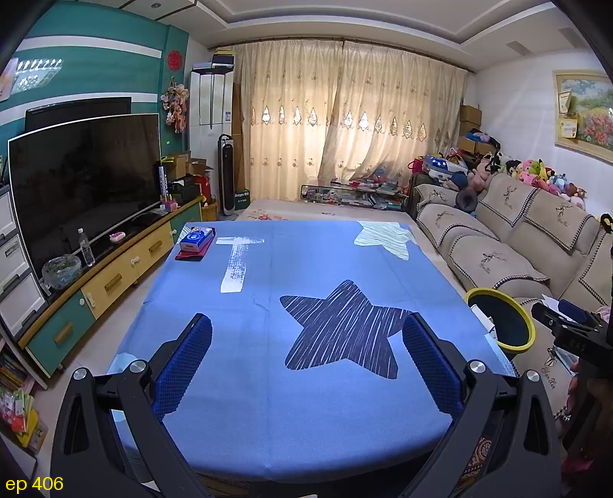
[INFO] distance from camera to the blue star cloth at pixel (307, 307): 15 inches
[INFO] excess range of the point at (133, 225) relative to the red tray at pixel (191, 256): 38 inches
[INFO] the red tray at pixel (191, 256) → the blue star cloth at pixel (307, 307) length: 12 inches
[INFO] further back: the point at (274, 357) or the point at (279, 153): The point at (279, 153)
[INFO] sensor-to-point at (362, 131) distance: 103 inches
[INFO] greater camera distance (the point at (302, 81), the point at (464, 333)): The point at (302, 81)
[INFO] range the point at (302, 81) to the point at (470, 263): 106 inches
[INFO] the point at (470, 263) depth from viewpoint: 47 inches
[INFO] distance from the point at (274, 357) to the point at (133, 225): 69 inches
